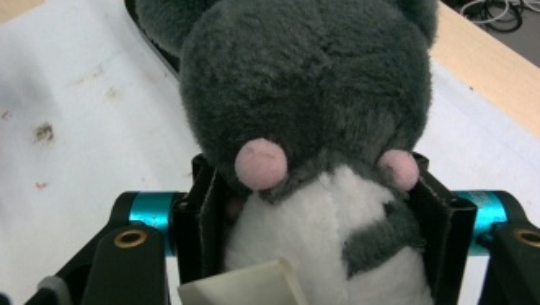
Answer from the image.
- Tell me how far into the scene point (118, 118) sits, measured from the camera. Answer in inches. Leave out the unit.
= 13.2
- Quick one: depth of the grey plush animal @ (307, 70), in inches? Leave out the unit.
= 2.8
- Compare the depth of point (366, 175) and point (509, 59); which is closer to the camera?
= point (366, 175)
